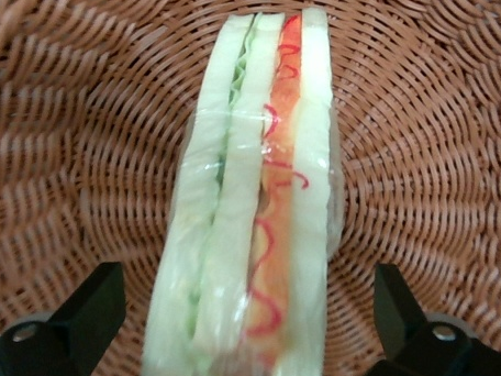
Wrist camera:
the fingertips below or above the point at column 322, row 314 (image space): above
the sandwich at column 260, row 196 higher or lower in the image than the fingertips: higher
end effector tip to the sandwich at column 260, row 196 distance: 4 cm
